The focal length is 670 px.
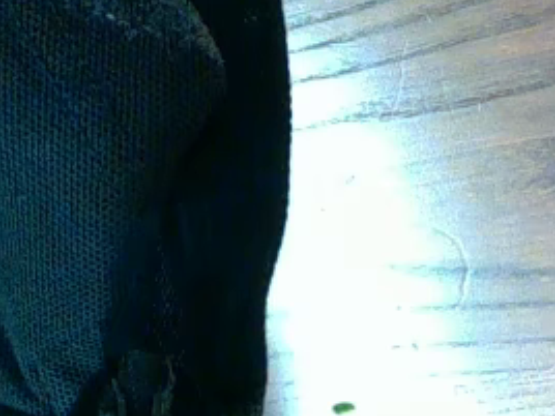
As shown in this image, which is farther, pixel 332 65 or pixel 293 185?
pixel 293 185

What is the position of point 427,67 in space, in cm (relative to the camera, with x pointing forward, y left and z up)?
(16.9, -3.5, 3.4)

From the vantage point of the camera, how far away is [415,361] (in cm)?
24.2

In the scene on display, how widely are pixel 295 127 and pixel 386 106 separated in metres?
0.023

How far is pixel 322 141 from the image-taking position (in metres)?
0.182

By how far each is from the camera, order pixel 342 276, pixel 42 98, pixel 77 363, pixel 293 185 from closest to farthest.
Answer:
pixel 42 98 < pixel 77 363 < pixel 293 185 < pixel 342 276

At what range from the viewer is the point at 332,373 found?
24.5cm

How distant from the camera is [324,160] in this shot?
0.609ft

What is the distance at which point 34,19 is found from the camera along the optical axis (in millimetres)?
128

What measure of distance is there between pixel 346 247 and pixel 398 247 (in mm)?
15

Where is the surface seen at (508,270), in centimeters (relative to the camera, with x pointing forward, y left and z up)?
(21.5, -6.5, -1.8)

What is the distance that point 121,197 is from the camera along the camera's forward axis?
139 mm

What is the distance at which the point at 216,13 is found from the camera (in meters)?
0.142

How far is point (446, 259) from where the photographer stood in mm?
211

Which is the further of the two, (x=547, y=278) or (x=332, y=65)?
(x=547, y=278)

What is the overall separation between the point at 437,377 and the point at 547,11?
133 millimetres

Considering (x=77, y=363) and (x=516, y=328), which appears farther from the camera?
(x=516, y=328)

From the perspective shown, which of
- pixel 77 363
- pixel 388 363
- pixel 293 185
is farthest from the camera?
pixel 388 363

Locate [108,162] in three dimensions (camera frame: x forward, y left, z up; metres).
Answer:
(0.136, 0.035, 0.009)

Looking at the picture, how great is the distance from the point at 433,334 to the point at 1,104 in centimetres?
15.9

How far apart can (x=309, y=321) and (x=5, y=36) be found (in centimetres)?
13.9

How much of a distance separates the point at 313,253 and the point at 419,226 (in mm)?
31

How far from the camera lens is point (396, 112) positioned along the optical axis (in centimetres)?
17.7
